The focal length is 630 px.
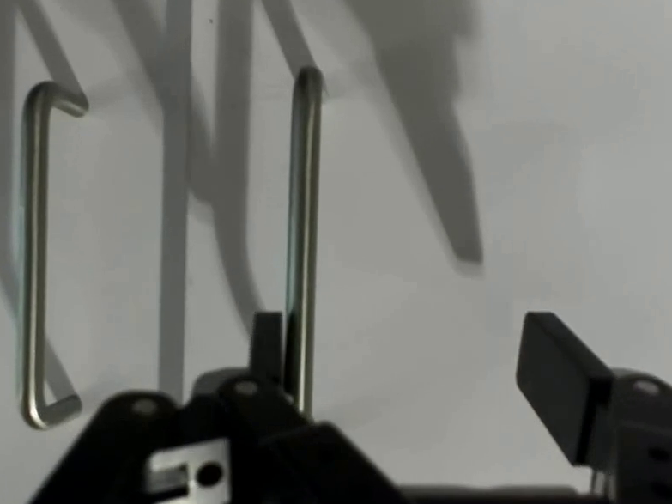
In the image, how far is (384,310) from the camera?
18.6 centimetres

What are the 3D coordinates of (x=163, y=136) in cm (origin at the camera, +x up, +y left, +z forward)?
(3.6, 5.3, 19.2)

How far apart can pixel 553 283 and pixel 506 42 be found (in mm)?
69

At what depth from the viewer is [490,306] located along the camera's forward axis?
0.184 metres

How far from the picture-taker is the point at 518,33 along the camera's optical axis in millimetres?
185

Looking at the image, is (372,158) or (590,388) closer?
(590,388)

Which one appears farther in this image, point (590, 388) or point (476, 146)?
point (476, 146)

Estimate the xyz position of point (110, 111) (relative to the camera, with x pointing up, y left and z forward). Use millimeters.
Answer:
(44, 71, 193)

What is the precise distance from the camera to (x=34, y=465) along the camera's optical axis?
0.193 meters

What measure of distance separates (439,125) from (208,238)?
0.076m

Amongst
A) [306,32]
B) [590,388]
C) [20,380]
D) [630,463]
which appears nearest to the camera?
[630,463]

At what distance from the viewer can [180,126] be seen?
0.629 feet

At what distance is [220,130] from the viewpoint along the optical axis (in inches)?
7.49

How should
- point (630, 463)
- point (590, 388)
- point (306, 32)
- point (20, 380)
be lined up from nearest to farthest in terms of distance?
point (630, 463) < point (590, 388) < point (20, 380) < point (306, 32)

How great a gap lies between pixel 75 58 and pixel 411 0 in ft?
0.343

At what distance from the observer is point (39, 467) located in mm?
193

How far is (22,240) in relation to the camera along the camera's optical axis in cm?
16.8

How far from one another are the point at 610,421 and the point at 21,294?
147 mm

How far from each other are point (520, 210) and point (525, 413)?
58mm

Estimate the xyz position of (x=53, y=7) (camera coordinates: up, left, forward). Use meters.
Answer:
(0.077, 0.089, 0.196)

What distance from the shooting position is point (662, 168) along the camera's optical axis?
18.2 cm

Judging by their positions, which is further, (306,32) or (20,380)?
(306,32)

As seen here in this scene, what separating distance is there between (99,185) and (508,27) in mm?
130
